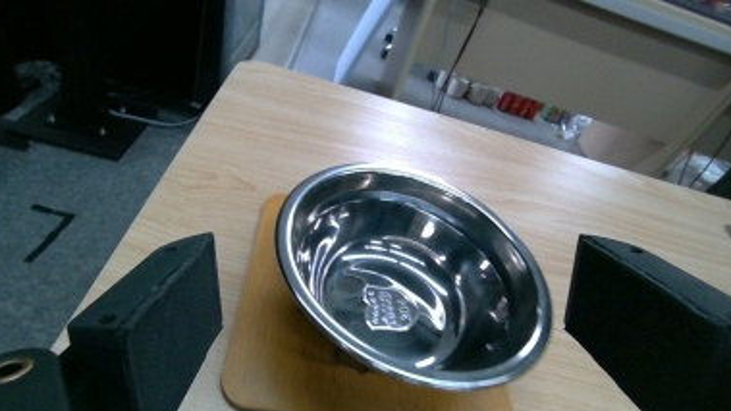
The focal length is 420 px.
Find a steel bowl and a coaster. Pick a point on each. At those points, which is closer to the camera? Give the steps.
Steel bowl: at (411, 273), depth ≈ 24.6 cm
Coaster: at (290, 377), depth ≈ 18.8 cm
Comparison: 18.8 < 24.6
Answer: coaster
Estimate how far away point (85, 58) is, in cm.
114.6
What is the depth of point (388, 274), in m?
0.243
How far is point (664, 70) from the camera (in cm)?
150.3
